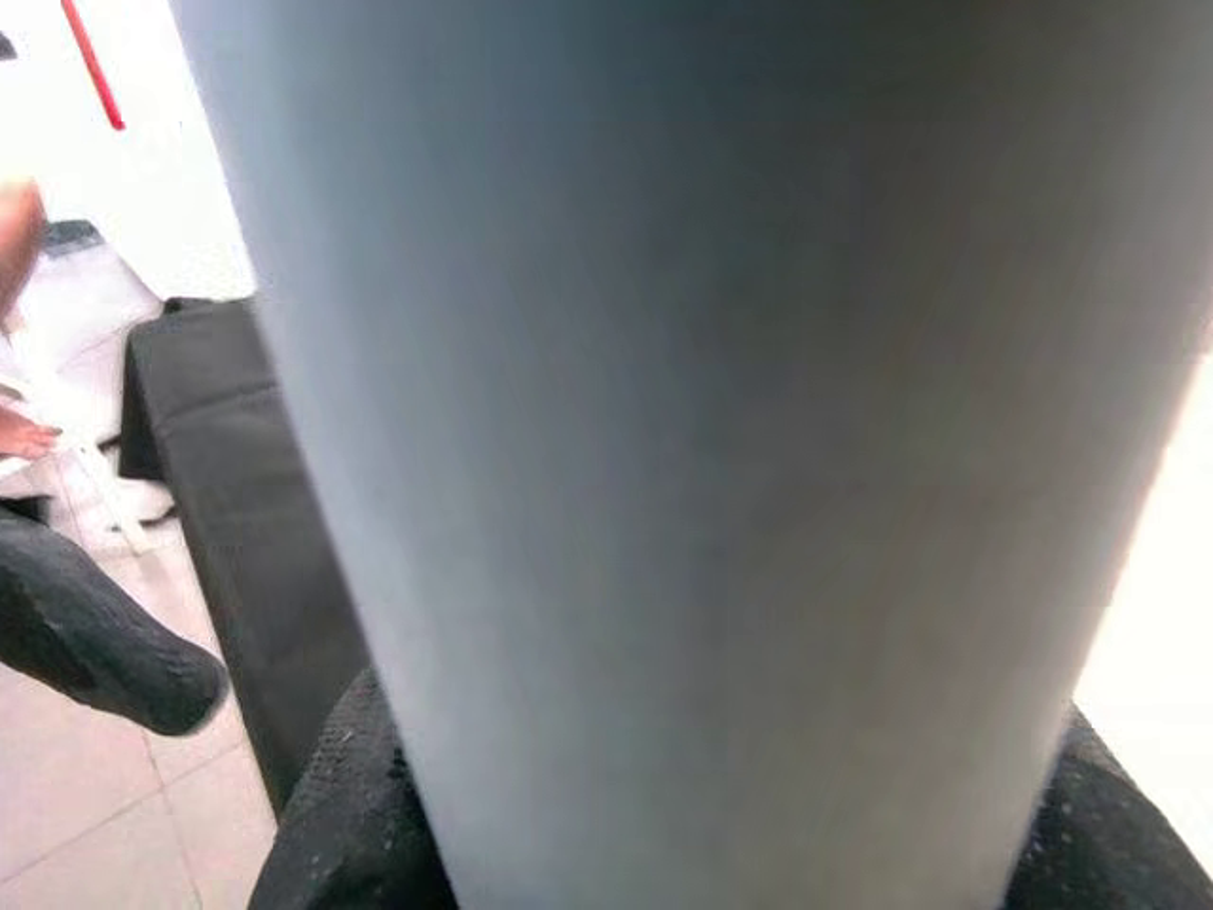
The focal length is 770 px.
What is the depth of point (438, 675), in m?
0.06
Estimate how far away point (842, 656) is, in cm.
5.4
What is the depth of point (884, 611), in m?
0.05
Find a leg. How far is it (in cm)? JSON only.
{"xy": [664, 435], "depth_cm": 4.9}
